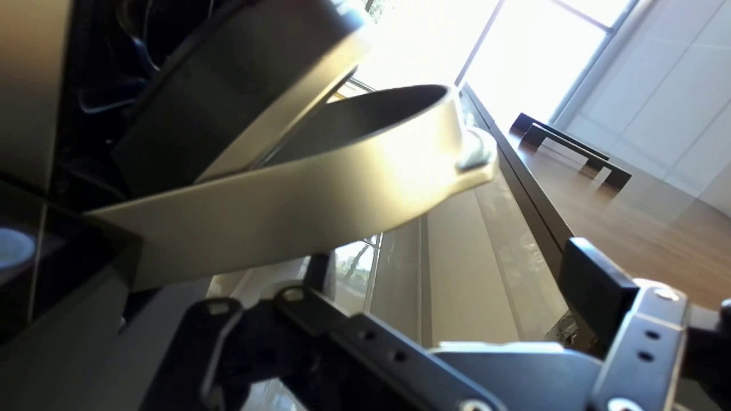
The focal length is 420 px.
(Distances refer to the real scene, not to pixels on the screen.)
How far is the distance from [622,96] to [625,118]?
26.3 centimetres

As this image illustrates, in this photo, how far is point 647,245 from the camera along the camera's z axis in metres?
0.51

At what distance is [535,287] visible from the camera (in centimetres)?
44.5

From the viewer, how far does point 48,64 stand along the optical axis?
12.4 centimetres

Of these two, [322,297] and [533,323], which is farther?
[533,323]

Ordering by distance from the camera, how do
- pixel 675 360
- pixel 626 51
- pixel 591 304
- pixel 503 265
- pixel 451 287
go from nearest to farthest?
pixel 675 360 → pixel 591 304 → pixel 503 265 → pixel 451 287 → pixel 626 51

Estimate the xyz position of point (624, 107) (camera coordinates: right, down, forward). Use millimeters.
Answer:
(1762, -688, 2890)

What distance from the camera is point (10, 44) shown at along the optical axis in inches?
4.78

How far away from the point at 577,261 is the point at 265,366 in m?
0.11

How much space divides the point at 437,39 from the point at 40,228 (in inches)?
153.05

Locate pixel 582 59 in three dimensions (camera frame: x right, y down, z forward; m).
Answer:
(1.832, -1.270, 3.590)

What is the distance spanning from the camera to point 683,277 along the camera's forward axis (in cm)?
45.1

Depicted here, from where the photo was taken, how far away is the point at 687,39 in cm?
257.7

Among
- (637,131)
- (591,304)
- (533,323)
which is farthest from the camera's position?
(637,131)

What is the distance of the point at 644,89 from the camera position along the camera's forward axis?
2.75m

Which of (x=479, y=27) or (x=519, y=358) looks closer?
(x=519, y=358)

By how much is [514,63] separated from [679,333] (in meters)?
4.01

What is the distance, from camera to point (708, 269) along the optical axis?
0.54 meters

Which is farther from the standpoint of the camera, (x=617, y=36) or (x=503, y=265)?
(x=617, y=36)

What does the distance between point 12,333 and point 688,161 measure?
2.63m

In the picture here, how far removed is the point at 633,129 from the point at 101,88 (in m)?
3.12

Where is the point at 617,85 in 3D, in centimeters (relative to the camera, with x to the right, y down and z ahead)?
(184.5, -90.1, 310.8)

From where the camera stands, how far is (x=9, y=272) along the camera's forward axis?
11.5 centimetres
